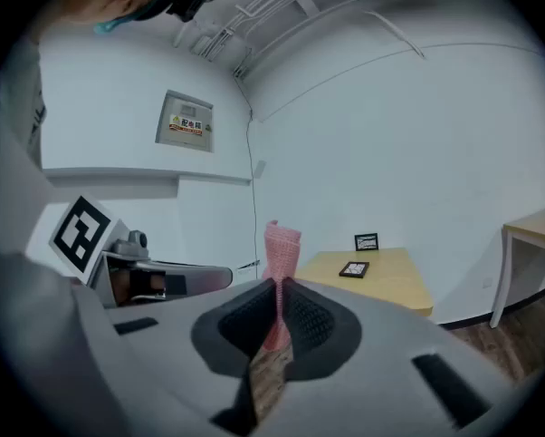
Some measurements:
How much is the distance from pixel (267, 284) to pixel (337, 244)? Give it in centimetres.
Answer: 95
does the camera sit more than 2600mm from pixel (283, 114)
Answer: No.
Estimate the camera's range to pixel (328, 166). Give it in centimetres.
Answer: 90
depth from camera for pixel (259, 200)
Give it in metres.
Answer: 1.35
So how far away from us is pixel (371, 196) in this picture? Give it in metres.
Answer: 0.73
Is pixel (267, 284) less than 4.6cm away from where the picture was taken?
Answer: No.
